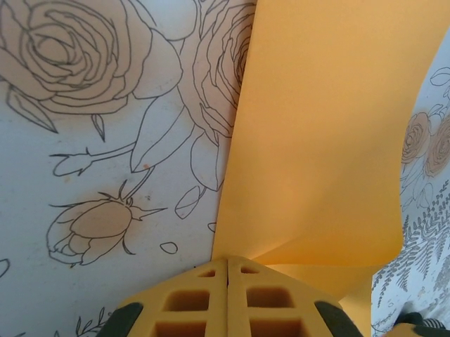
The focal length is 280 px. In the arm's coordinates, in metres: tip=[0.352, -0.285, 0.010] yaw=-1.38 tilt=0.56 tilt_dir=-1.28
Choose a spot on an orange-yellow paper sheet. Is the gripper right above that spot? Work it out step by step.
Orange-yellow paper sheet: pixel (336, 69)
Spot straight below the gripper: (225, 269)
Error right in the picture ≈ 0.043 m
Error up in the picture ≈ 0.062 m
Picture right, in the arm's axes = (cos(yaw), sin(yaw)) = (cos(-1.38), sin(-1.38)) = (0.190, -0.982)
Picture up, in the arm's axes = (-sin(yaw), cos(yaw)) = (0.982, 0.190)
Move = error right × picture right + error up × picture up = 0.043 × (0.190, -0.982) + 0.062 × (0.982, 0.190) = (0.069, -0.030) m
Target = tip + move = (0.352, -0.285) + (0.069, -0.030) = (0.421, -0.315) m
Distance to move = √(0.069² + (-0.030)²) = 0.075 m
Lined up (within 0.02 m)? 0.075 ≥ 0.02, so no
